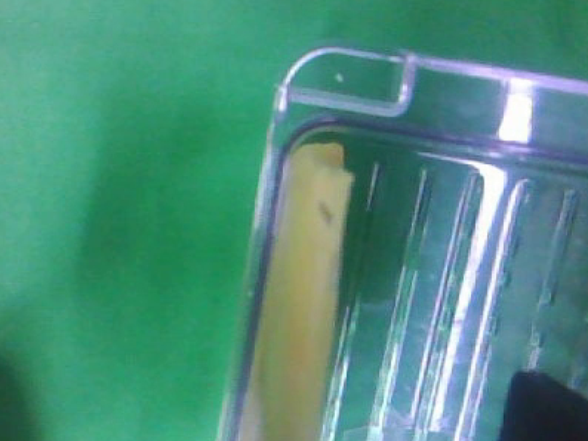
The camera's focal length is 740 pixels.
whether the cheese seen at (294, 378) is farther from the viewer than the glossy ridged tray wall seen at (442, 333)
no

Given 7.3 cm, is the spot at pixel (550, 281) nearer the camera than that?
no

How far is the spot at pixel (206, 19) located from the glossy ridged tray wall seen at (442, 333)? No need to be exact.
9 cm

